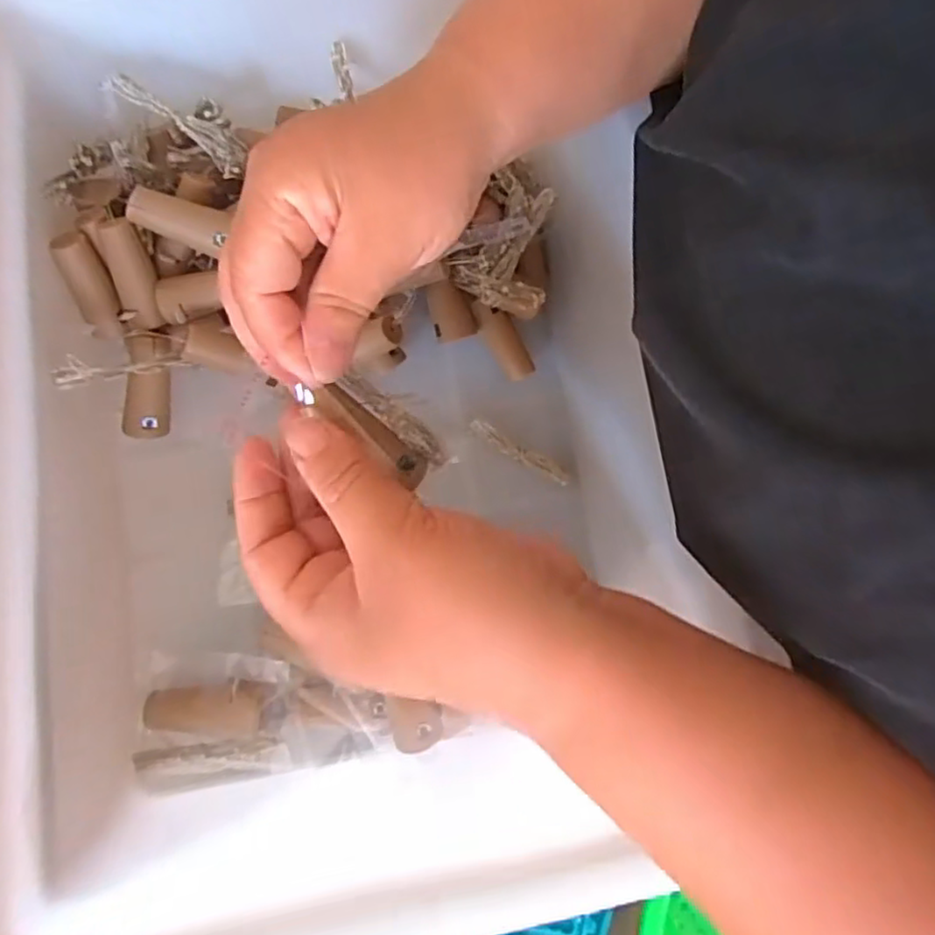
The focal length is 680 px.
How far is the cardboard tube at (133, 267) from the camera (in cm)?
31.0
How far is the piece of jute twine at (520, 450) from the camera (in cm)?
35.9
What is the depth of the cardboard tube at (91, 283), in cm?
31.4
